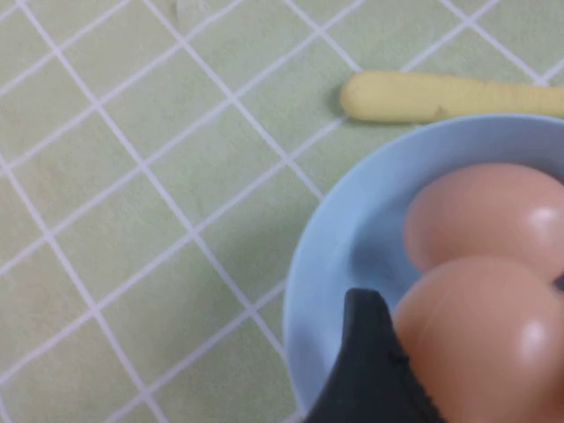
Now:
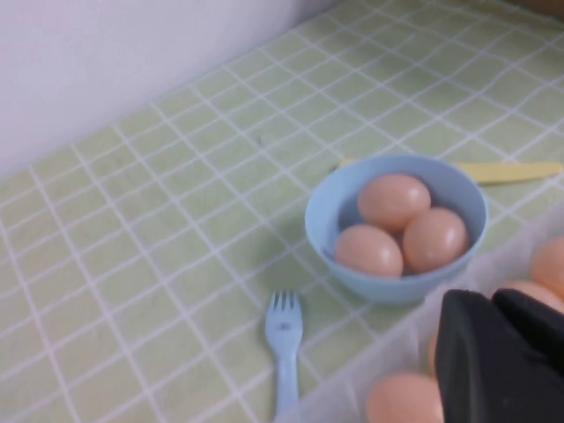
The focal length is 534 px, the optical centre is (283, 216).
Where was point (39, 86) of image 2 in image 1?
out of view
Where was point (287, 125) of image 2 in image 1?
out of view
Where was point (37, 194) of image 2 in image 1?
out of view
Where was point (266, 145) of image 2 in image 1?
[189, 27]
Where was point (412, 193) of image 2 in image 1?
[541, 217]
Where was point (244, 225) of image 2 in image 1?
[152, 239]
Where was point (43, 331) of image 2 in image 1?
out of view
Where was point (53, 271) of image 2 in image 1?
out of view
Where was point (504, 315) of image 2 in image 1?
on the gripper
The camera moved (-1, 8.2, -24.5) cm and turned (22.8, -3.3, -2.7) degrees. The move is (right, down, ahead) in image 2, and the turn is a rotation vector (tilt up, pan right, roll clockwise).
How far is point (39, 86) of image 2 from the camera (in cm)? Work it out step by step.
Same point in image 1: out of view, so can't triangulate
Depth ≈ 53.6 cm
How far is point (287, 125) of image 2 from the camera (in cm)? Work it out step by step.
Same point in image 1: out of view, so can't triangulate
Depth ≈ 52.8 cm
